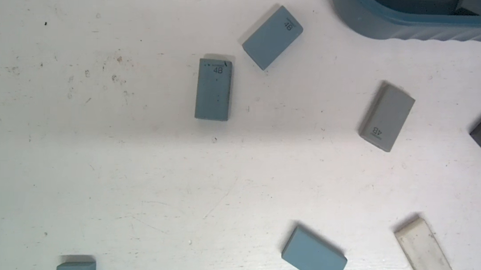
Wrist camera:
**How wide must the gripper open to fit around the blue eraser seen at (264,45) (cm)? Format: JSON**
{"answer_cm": 2.5}

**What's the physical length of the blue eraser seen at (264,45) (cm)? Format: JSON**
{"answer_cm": 4.5}

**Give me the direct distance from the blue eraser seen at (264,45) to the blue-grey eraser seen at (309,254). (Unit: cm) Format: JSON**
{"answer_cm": 15.4}

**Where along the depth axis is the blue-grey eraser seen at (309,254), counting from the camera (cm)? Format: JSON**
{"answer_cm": 22.5}

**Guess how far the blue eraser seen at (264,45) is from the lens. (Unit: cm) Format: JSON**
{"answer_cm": 23.4}

